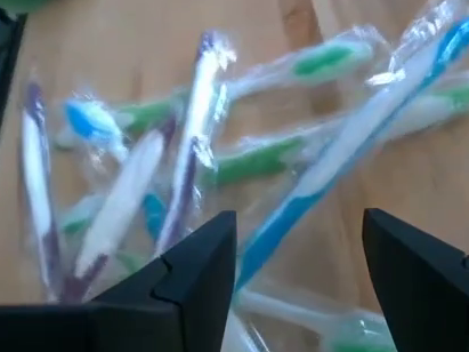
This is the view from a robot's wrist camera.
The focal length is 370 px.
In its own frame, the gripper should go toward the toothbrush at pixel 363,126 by 1 inch to the right and 1 inch up.
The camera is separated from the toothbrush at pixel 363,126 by 4 inches.
